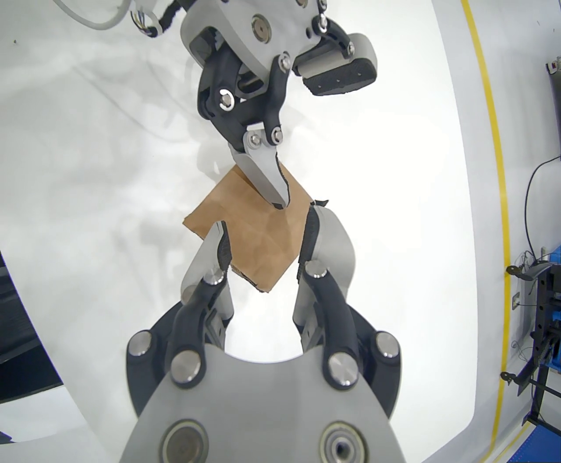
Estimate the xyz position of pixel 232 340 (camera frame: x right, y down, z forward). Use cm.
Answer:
(-4.2, 13.8, 24.6)

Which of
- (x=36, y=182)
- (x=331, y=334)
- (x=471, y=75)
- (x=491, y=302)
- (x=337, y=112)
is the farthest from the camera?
(x=491, y=302)

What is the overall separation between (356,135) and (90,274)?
13.18 inches

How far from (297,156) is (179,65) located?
6.04 inches

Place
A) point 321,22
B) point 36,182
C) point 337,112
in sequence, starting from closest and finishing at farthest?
point 321,22, point 36,182, point 337,112

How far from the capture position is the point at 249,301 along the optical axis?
0.810ft

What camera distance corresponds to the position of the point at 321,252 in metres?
0.091

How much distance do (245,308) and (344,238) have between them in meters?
0.189

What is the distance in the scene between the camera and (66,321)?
20.2 cm

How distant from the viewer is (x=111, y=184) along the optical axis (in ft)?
0.666

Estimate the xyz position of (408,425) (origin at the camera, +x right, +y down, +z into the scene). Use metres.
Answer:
(0.256, 0.363, 0.341)

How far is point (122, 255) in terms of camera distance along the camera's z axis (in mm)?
211

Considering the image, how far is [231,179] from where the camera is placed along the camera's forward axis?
0.150 m

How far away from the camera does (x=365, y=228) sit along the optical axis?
277 mm

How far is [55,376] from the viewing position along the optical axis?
0.400 m

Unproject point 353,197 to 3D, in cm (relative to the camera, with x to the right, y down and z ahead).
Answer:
(10.9, -3.4, 26.8)

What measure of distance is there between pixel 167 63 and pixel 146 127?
6.9cm

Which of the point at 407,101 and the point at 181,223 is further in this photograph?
the point at 407,101

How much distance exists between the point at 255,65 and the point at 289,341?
0.284m

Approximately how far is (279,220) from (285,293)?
0.429 feet

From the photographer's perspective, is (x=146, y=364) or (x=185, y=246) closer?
(x=146, y=364)

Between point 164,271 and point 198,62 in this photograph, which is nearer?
point 198,62

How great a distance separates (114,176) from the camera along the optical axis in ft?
0.667
